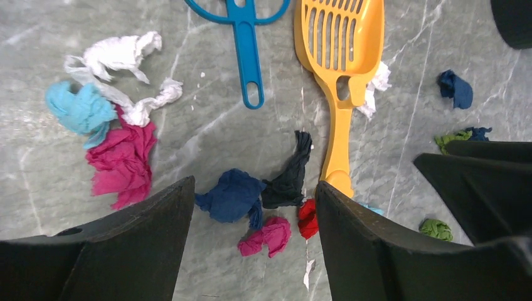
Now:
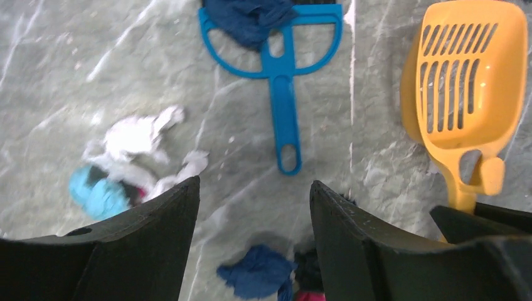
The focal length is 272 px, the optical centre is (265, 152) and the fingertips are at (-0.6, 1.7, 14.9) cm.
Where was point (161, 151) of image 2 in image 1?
[141, 72]
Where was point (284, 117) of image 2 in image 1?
[247, 58]
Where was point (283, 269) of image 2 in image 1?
[253, 190]
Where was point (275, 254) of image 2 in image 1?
[246, 175]
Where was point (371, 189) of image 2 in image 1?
[320, 129]
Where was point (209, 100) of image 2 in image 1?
[182, 37]
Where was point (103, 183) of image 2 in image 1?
[88, 87]
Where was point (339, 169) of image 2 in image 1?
[294, 109]
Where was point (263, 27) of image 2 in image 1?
out of view
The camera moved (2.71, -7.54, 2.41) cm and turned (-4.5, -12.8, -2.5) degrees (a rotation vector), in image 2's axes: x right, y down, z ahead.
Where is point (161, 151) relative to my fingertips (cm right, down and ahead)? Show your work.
In image 1: (141, 72)
Lens distortion: small
Without the rotation = (141, 72) rotated by (4.5, 12.8, 2.5) degrees = (210, 51)
Disparity in y = 51 - 151 = -100 px
Pixels from centre = 51 - 152 = -101 px
Depth = (focal length * move down - pixels from centre * move ahead) / disparity = (272 * (-7.54) - (-101) * 2.41) / (-100) = (-2050.88 - (-243.41)) / (-100) = -1807.47 / (-100) = 18.1 cm
Right of the camera = (x - centre x) * depth / focal length = (161 - 265) * 18.1 / 272 = -6.9 cm
Down from the camera = (y - centre y) * depth / focal length = (151 - 152) * 18.1 / 272 = -0.1 cm
From the fingertips = (right, down, depth) - fingertips = (-6.9, -0.1, 18.1) - (-0.6, 1.7, 14.9) = (-6.3, -1.8, 3.2) cm
Between the fingers? no
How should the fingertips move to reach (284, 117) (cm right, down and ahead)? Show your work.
In image 1: (247, 58)
Lens distortion: small
Without the rotation = (247, 58) rotated by (4.5, 12.8, 2.5) degrees = (313, 33)
Disparity in y = 33 - 117 = -84 px
Pixels from centre = 33 - 152 = -119 px
Depth = (focal length * move down - pixels from centre * move ahead) / disparity = (272 * (-7.54) - (-119) * 2.41) / (-84) = (-2050.88 - (-286.79)) / (-84) = -1764.09 / (-84) = 21.0 cm
Right of the camera = (x - centre x) * depth / focal length = (284 - 265) * 21.0 / 272 = 1.5 cm
Down from the camera = (y - centre y) * depth / focal length = (117 - 152) * 21.0 / 272 = -2.7 cm
From the fingertips = (right, down, depth) - fingertips = (1.5, -2.7, 21.0) - (-0.6, 1.7, 14.9) = (2.1, -4.4, 6.1) cm
Between the fingers? no
